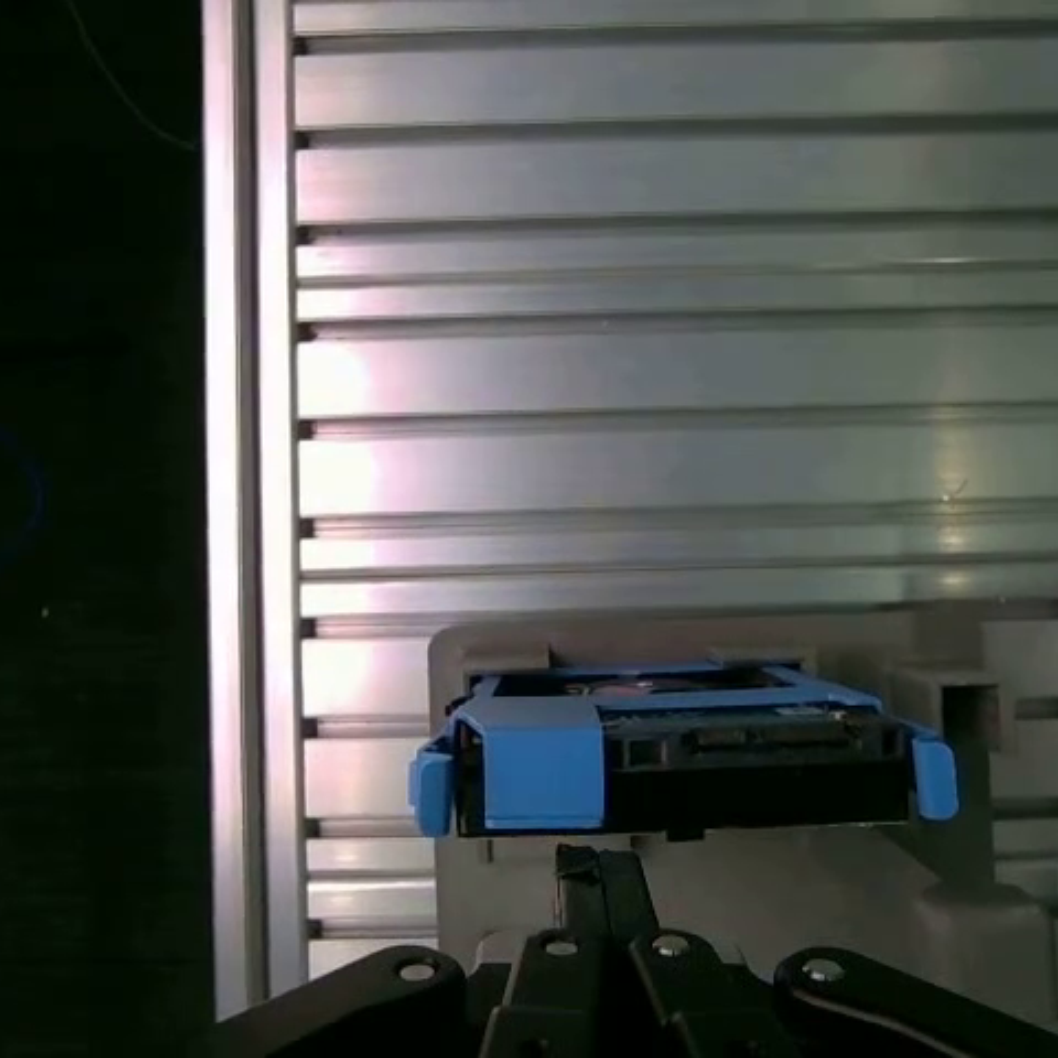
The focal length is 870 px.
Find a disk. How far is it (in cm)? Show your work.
Location: (679, 752)
Opposite edges: (411, 762), (944, 741)
Size in pixels = √((944 - 411)² + (762 - 741)²) = 533 px
Physical size ≈ 11.4 cm
Distance = focal length × physical size / size in pixels = 870 × 11.4 / 533 = 18.6 cm
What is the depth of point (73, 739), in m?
1.135
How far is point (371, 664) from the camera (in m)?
0.346
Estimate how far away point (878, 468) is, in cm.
34.9
